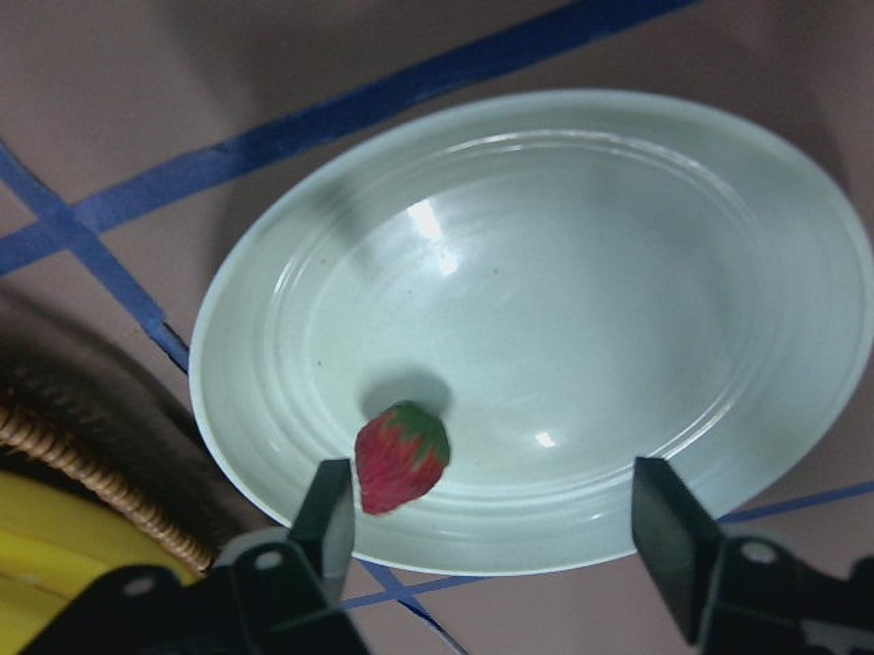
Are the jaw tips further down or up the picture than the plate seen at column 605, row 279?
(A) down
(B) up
(A)
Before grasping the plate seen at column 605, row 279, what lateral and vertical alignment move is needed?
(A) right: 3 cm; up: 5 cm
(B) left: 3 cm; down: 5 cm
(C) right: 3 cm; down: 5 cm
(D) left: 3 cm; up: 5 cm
(A)
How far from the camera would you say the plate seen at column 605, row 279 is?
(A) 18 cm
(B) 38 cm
(A)
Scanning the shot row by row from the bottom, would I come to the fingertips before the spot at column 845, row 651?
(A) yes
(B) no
(B)
